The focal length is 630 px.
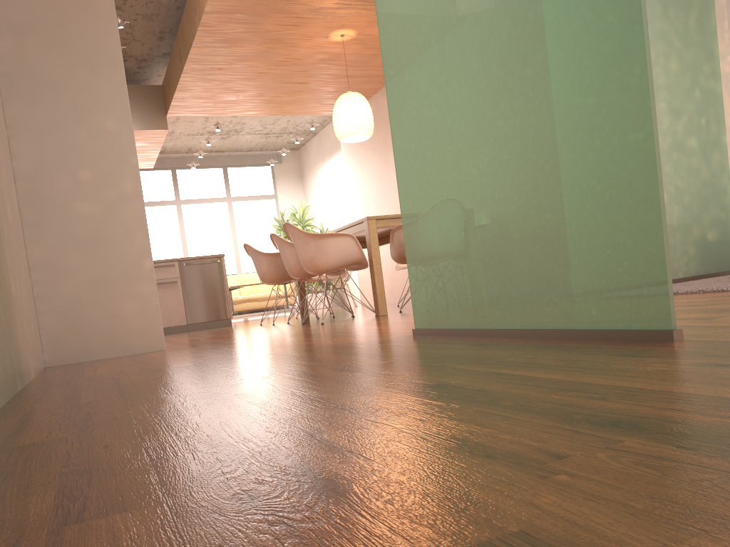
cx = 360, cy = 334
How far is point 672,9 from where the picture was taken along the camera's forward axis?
14.4ft

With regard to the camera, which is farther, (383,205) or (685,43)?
(383,205)

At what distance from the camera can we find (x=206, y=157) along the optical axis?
12642 millimetres

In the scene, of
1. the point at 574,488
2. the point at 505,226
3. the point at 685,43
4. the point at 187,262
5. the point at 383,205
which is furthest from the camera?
the point at 383,205

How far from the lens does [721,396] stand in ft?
2.94

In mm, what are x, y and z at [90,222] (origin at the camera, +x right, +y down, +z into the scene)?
(-1693, -702, 3943)

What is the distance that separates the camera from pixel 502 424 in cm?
90

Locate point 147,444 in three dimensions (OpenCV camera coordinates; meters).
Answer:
(-0.37, 0.19, 1.08)

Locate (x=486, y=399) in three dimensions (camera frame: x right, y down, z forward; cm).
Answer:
(22, 11, 109)

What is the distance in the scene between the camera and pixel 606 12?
5.12 feet

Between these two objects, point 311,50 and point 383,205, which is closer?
point 311,50

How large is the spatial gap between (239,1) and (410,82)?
3630mm

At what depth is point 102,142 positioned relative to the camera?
397 centimetres

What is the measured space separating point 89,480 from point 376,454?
0.40 metres

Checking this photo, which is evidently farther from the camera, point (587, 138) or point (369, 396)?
point (587, 138)

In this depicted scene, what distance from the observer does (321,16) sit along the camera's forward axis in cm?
583

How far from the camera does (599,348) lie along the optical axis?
5.09ft

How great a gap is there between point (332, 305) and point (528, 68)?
11115mm

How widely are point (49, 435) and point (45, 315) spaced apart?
2.87 m

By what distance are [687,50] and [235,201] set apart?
980cm

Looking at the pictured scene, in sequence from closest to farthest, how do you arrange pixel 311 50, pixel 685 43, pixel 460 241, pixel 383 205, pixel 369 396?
pixel 369 396 < pixel 460 241 < pixel 685 43 < pixel 311 50 < pixel 383 205

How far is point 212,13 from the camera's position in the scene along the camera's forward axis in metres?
5.50

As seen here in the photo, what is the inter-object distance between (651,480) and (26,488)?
793 millimetres
